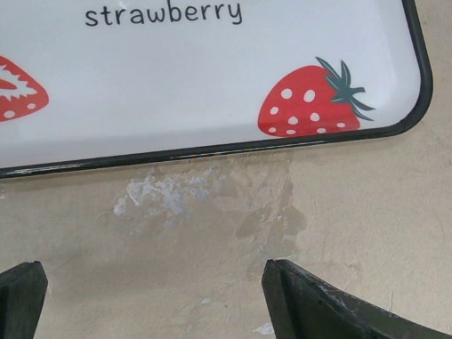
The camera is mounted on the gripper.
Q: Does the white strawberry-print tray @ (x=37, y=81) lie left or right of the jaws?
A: left
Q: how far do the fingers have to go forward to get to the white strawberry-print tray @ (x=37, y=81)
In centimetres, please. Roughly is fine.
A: 14
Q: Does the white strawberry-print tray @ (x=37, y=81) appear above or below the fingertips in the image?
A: above
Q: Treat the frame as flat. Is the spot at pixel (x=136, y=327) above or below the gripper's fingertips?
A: below
